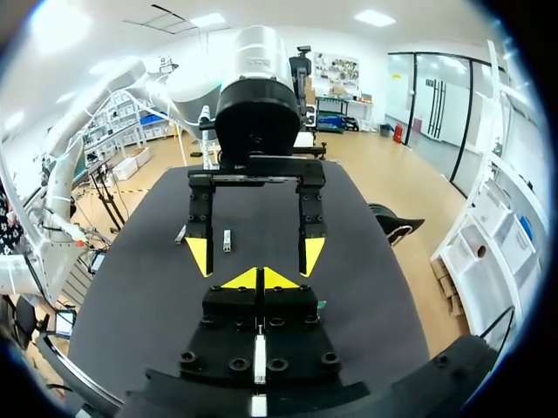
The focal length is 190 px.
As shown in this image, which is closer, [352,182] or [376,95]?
[352,182]

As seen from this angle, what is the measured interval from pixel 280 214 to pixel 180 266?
0.825ft

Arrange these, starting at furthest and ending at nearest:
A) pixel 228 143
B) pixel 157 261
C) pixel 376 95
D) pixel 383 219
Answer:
1. pixel 376 95
2. pixel 383 219
3. pixel 157 261
4. pixel 228 143

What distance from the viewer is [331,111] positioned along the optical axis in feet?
11.594

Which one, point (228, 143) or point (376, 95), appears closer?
point (228, 143)

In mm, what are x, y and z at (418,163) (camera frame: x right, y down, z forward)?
(2691, -713, 2419)

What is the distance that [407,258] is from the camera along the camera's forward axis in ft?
3.561

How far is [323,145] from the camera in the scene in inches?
90.58

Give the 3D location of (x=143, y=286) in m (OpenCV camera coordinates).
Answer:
(-0.241, 0.163, 0.270)

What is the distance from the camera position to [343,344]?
0.634ft

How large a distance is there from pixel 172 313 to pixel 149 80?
55.6 centimetres

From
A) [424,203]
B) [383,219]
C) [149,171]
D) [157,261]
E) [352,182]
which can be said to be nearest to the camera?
[157,261]

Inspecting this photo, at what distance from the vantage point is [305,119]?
205.9cm

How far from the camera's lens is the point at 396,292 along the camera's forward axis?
0.245 m

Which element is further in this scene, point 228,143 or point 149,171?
point 149,171

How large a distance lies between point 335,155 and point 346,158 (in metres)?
0.175

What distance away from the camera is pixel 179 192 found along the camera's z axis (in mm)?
520

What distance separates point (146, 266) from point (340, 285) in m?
0.381

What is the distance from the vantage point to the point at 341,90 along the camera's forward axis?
332.5cm

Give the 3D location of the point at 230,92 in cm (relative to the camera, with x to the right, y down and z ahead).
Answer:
(-2.7, -8.1, 11.5)

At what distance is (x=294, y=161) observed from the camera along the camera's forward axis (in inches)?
6.87

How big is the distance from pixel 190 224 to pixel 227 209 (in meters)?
0.296

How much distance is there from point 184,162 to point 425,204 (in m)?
3.318
